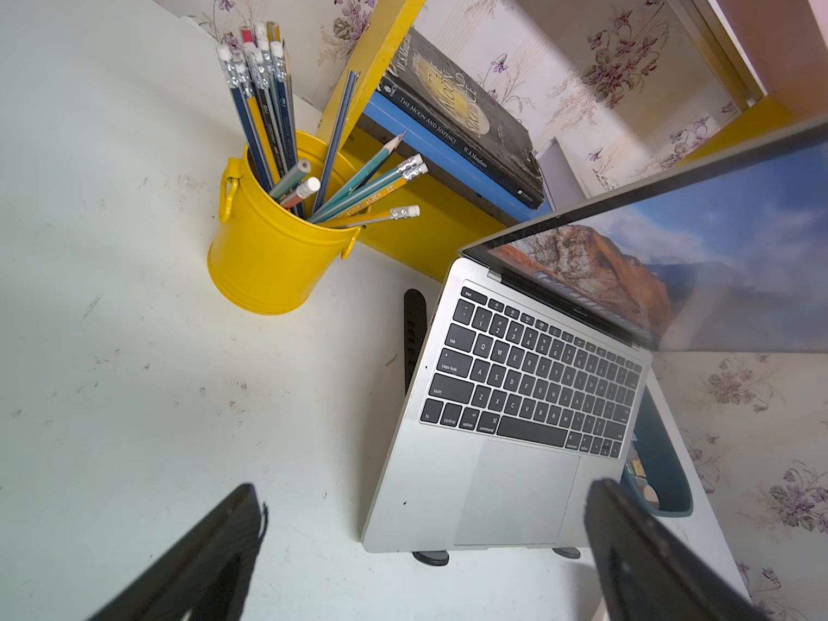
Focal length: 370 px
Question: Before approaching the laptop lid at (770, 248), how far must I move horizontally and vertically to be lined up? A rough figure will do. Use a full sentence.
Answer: In the plane at right angles to the fingers, the tool must move to align with the laptop lid at (770, 248) by 0.16 metres to the right and 0.03 metres up.

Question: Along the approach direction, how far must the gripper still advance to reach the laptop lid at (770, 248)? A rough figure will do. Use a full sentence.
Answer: The gripper's remaining advance to be level with the laptop lid at (770, 248) is 0.10 metres.

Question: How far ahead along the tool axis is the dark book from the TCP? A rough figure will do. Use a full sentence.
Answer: The gripper's remaining advance to be level with the dark book is 0.35 metres.

